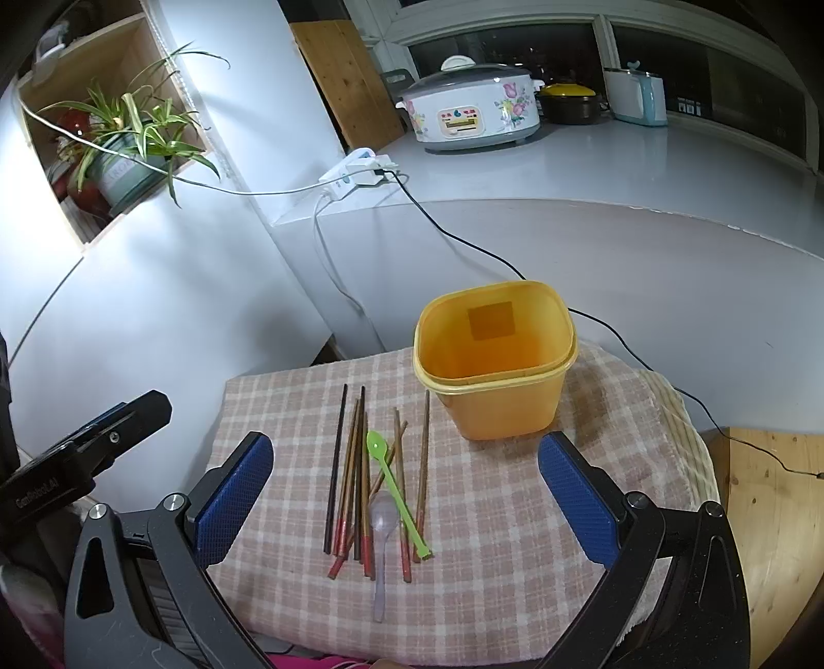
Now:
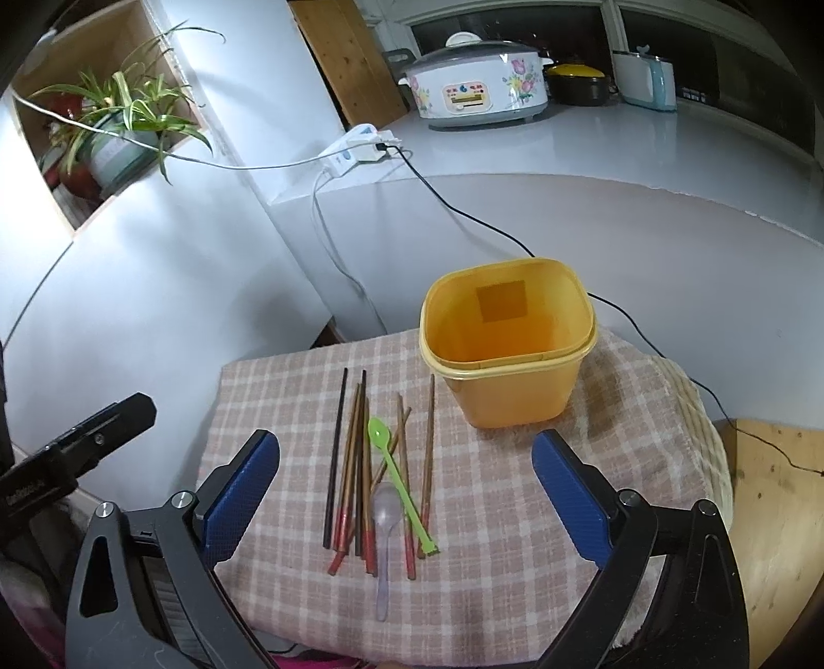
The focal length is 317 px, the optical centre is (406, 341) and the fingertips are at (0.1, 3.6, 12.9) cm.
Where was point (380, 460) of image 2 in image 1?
[378, 470]
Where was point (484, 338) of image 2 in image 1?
[475, 356]
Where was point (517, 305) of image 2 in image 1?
[505, 325]
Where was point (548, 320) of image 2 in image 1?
[533, 338]
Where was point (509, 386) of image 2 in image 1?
[496, 401]
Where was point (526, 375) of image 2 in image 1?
[511, 390]
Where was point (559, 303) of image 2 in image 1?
[543, 322]
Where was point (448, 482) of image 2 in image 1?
[441, 491]
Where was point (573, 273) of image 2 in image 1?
[556, 294]
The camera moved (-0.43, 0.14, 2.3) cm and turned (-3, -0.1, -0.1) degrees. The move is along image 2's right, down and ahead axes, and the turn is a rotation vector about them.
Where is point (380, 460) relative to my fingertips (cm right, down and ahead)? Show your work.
In image 1: (378, 470)
Lens distortion: small
Without the rotation = (378, 470) rotated by (3, 0.1, 0.1) degrees = (379, 451)
Disparity in y = 451 − 460 = -9 px, too small to triangulate
Depth ≈ 33.7 cm
Right of the camera ≈ -2.9 cm
Down from the camera ≈ 13.4 cm
From the fingertips = (right, down, depth) − fingertips = (-2.9, 13.4, 33.7) − (0.1, 3.6, 12.9) = (-3.0, 9.8, 20.8) cm
Is that point where the fingertips would close? no
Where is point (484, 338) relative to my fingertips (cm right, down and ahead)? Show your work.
In image 1: (475, 356)
Lens distortion: small
Without the rotation = (475, 356) rotated by (3, 0.1, 0.1) degrees = (475, 340)
Disparity in x = 475 − 484 = -9 px, too small to triangulate
Depth ≈ 34.0 cm
Right of the camera ≈ 8.6 cm
Down from the camera ≈ -0.3 cm
From the fingertips = (right, down, depth) − fingertips = (8.6, -0.3, 34.0) − (0.1, 3.6, 12.9) = (8.5, -3.9, 21.1) cm
Is that point where the fingertips would close? no
